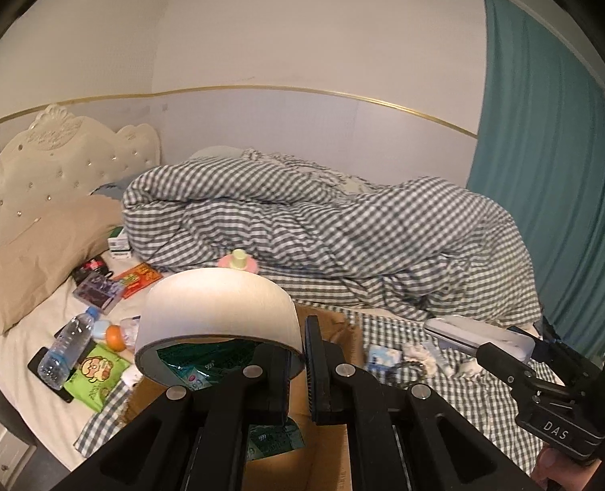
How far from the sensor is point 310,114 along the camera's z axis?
1.214 meters

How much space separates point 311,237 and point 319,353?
0.474 metres

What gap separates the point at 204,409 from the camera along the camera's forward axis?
60mm

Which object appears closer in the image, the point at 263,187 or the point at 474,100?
the point at 263,187

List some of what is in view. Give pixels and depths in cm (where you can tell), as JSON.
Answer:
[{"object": "crinkled green foil sachet", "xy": [196, 366], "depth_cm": 10.2}, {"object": "red packet", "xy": [138, 278], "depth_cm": 56.7}, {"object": "bunched grey-and-white gingham duvet", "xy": [345, 242], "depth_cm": 53.7}, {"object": "tufted cream headboard", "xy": [60, 162]}, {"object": "teal curtain", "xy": [545, 186]}, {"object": "tan pillow", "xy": [44, 250]}]

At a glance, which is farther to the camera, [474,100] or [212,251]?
[474,100]

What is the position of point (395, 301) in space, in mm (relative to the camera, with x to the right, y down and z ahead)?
(242, 141, 597)

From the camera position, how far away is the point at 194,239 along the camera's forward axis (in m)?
0.580

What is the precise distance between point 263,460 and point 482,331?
1.085 feet

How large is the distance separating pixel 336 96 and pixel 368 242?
39.55 inches

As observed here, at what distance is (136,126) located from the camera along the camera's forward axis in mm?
1167

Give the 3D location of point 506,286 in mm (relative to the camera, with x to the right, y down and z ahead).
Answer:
(552, 100, 494)

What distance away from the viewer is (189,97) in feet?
4.091

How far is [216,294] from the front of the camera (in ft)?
0.302

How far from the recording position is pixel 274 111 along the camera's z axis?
1.236 meters

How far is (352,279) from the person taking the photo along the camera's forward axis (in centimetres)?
58.8

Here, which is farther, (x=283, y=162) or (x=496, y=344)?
(x=283, y=162)

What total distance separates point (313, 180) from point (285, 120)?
2.377 feet
